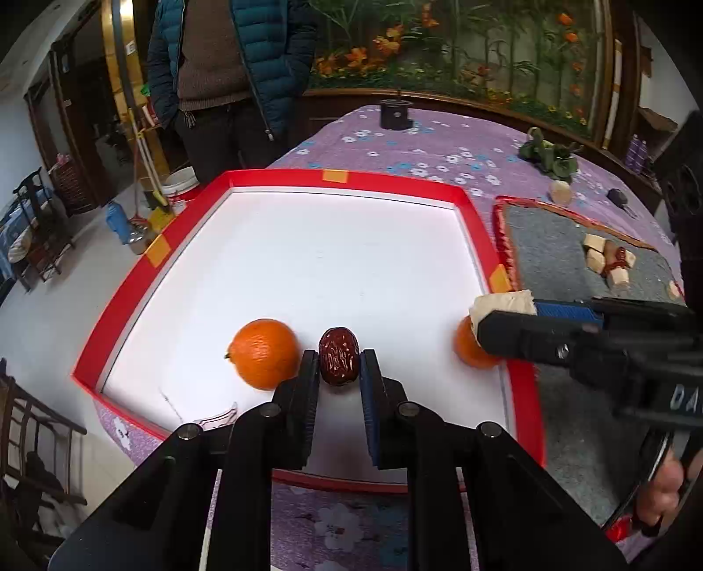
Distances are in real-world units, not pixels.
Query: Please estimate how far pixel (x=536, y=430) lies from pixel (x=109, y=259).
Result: 2392 millimeters
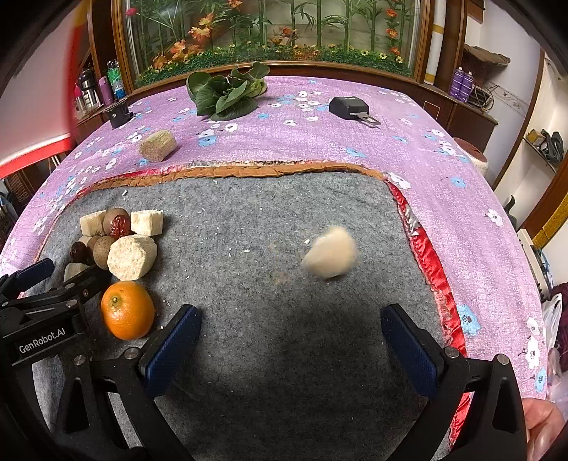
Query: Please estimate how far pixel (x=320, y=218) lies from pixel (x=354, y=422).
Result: 125 millimeters
